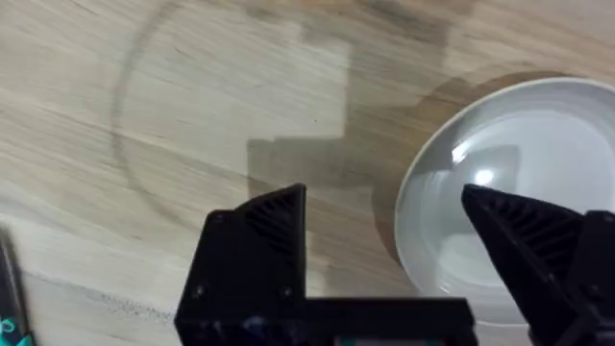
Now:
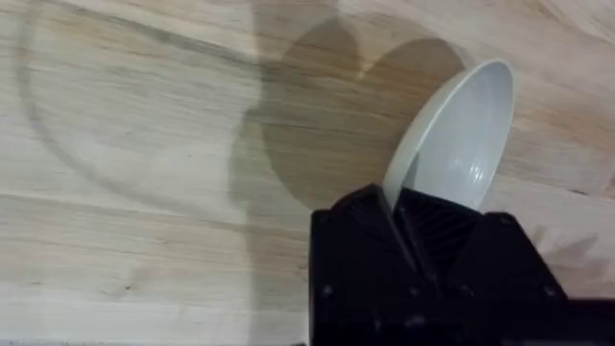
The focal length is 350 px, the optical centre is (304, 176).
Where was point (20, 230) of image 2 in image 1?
[135, 178]
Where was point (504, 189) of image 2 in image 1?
out of view
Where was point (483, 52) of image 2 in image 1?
out of view
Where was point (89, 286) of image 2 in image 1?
[186, 253]
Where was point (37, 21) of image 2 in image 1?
out of view
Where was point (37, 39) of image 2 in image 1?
out of view
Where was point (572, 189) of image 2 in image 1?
out of view
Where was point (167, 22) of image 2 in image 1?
out of view
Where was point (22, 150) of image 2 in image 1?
[152, 92]
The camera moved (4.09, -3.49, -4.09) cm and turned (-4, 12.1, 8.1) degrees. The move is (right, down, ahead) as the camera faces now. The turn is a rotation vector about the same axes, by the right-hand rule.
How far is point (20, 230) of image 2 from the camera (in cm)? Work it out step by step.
Same point in image 1: (135, 178)
Lens distortion: small
Without the rotation = (135, 178) rotated by (4, -12.1, -8.1) degrees = (33, 185)
Parallax in y = 185 - 230 = -45 px
Pixels from centre = 185 - 176 = 9 px
Depth = (focal length × move down - pixels from centre × move ahead) / parallax = (350 × (-3.49) - 9 × (-4.09)) / (-45) = (-1221.5 - (-36.81)) / (-45) = -1184.69 / (-45) = 26.3 cm
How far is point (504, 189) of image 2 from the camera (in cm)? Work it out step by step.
Same point in image 1: out of view, so can't triangulate
Depth ≈ 35.1 cm
